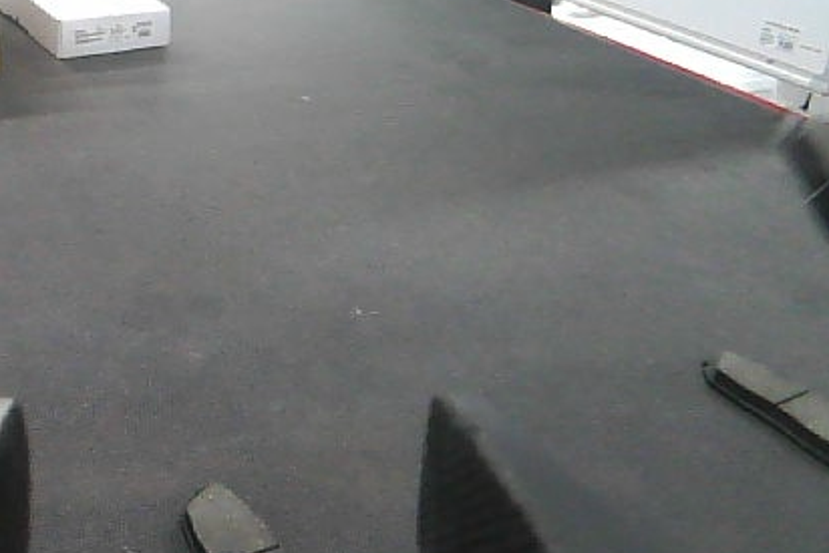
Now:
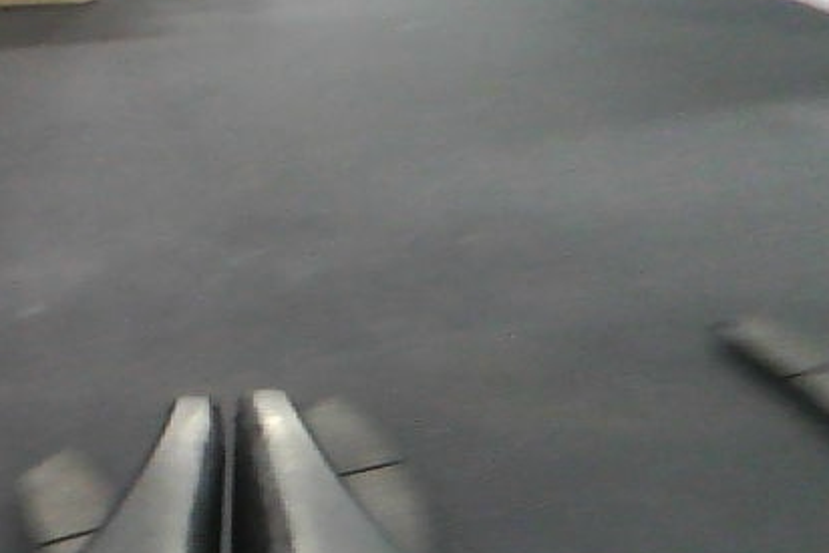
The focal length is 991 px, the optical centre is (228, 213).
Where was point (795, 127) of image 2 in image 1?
[657, 192]
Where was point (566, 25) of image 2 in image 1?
[450, 94]
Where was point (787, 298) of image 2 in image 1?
[643, 363]
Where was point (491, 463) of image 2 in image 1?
[366, 541]
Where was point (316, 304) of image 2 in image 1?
[205, 386]
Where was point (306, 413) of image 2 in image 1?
[192, 500]
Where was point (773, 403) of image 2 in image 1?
[627, 467]
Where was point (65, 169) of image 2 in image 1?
out of view
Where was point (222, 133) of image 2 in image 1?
[119, 212]
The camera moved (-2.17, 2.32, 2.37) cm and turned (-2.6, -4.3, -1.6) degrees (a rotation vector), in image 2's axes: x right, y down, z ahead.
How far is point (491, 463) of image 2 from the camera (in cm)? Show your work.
Match in image 1: (366, 541)
Lens distortion: small
Corrected for the turn = (366, 541) rotated by (2.6, 4.3, 1.6) degrees = (432, 500)
Shift in x = 432 - 491 = -59 px
Pixels from centre = 432 - 228 = 204 px
Depth = (focal length · move right - pixels from centre · move ahead) / shift = (991 · (-2.17) - 204 · 2.37) / (-59) = (-2150.47 - 483.48) / (-59) = -2633.95 / (-59) = 44.6 cm
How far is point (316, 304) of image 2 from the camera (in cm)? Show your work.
Match in image 1: (205, 386)
Lens distortion: small
Corrected for the turn = (205, 386) rotated by (2.6, 4.3, 1.6) degrees = (275, 340)
Shift in x = 275 - 316 = -41 px
Pixels from centre = 275 - 228 = 47 px
Depth = (focal length · move right - pixels from centre · move ahead) / shift = (991 · (-2.17) - 47 · 2.37) / (-41) = (-2150.47 - 111.39) / (-41) = -2261.86 / (-41) = 55.2 cm
